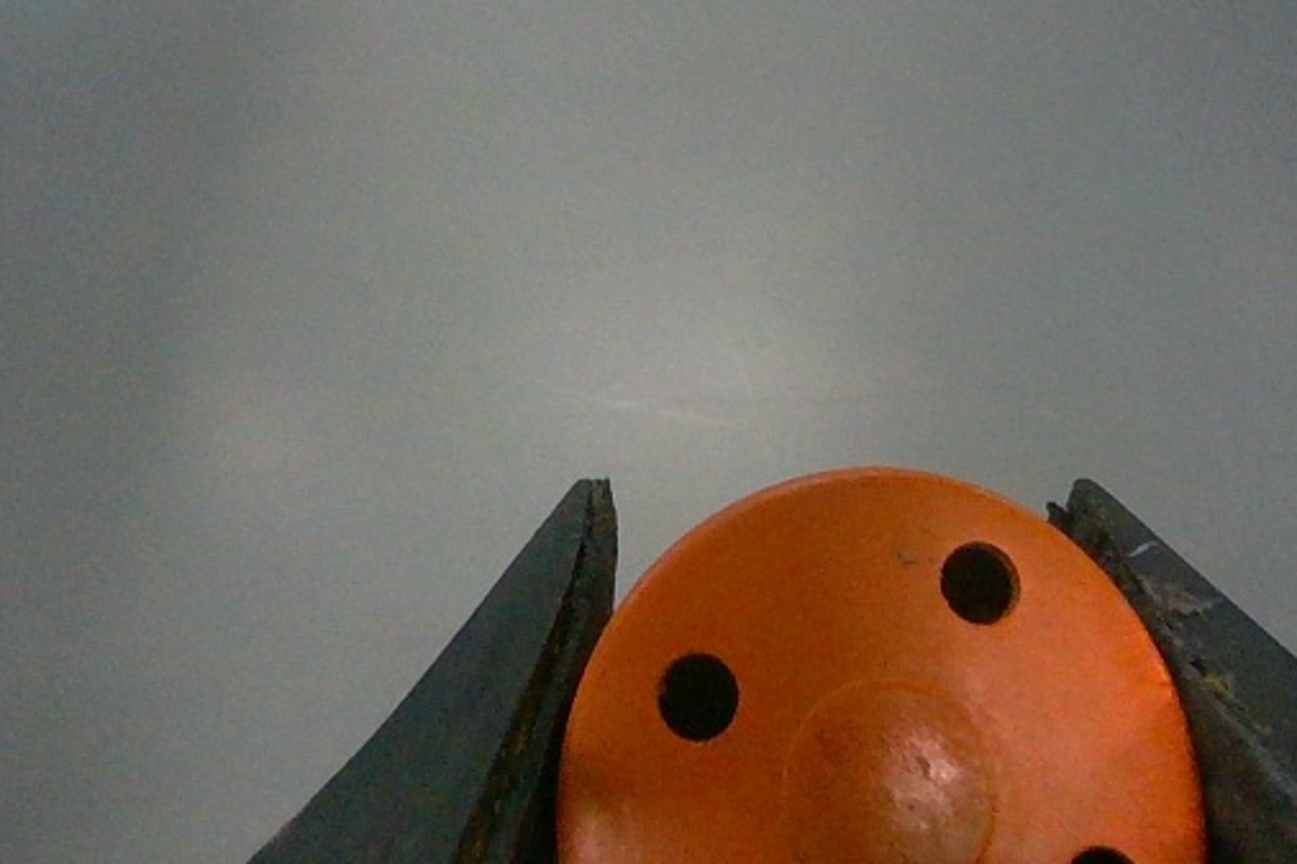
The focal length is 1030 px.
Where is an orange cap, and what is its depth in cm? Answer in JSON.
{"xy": [883, 703], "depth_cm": 7.2}
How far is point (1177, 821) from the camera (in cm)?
7.5
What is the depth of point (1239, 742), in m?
0.072
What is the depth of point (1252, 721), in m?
0.071
